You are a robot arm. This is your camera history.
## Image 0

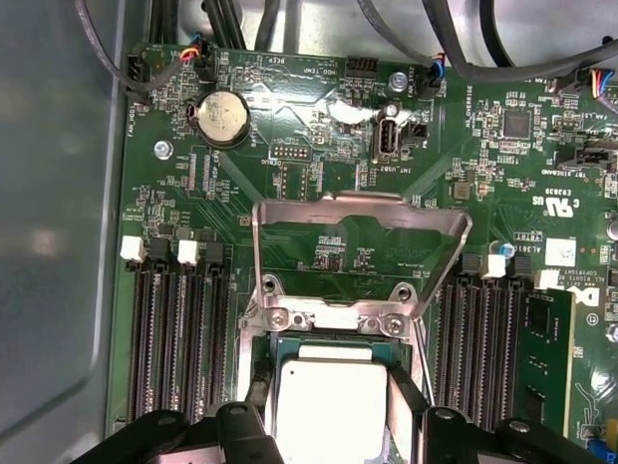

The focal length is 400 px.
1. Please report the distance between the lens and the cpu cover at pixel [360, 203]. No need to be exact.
Somewhere near 16 centimeters.
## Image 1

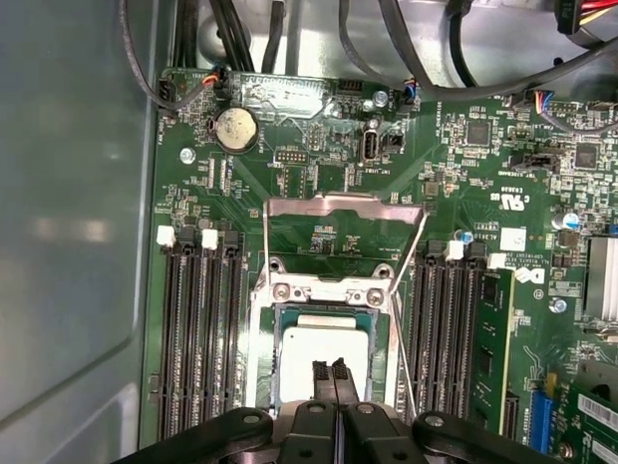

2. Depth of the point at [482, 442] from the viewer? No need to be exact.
It's 9 centimeters away.
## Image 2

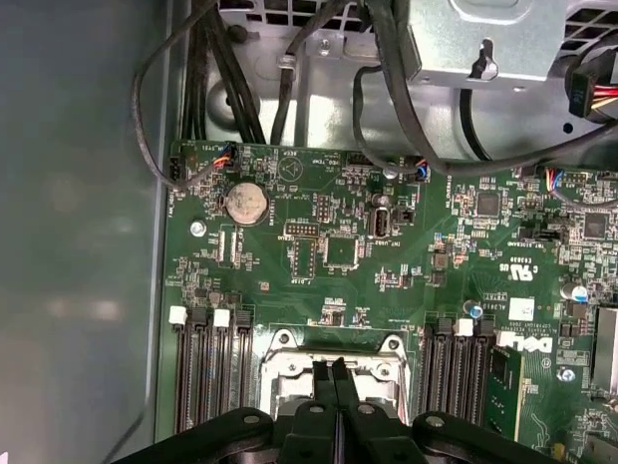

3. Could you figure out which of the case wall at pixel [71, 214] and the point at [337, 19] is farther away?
The point at [337, 19] is deeper.
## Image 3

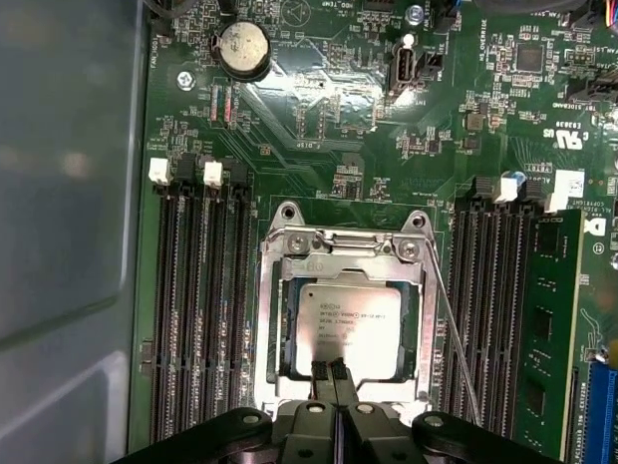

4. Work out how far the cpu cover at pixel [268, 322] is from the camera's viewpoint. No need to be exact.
The cpu cover at pixel [268, 322] sits about 17 centimeters away.
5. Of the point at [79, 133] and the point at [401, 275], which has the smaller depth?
The point at [79, 133] is nearer.
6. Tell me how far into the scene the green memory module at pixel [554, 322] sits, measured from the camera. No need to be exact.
15 centimeters.
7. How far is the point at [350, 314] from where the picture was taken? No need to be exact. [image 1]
19 centimeters from the camera.
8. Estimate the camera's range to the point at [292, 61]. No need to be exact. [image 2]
Roughly 21 centimeters from the viewpoint.
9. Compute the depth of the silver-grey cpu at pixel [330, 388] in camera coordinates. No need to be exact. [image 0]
I'd say 15 centimeters.
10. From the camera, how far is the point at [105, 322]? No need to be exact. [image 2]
Somewhere near 14 centimeters.
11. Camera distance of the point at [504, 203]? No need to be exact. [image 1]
20 centimeters or so.
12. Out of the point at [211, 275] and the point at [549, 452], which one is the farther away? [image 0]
Probably the point at [211, 275].
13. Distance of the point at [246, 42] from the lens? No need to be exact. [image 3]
Looks like 16 centimeters.
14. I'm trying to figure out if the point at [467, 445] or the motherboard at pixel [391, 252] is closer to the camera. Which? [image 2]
The point at [467, 445] is closest.
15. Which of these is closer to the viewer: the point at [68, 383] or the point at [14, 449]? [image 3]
I'd say the point at [14, 449].
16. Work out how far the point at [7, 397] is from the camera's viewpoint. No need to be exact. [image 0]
The camera is 10 centimeters from the point at [7, 397].
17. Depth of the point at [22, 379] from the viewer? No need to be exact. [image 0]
It's roughly 11 centimeters from the lens.
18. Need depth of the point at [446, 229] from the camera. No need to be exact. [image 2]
Around 20 centimeters.
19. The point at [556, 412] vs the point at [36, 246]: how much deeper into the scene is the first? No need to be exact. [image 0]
Looks like 2 centimeters.
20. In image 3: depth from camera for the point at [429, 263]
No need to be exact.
Looks like 17 centimeters.
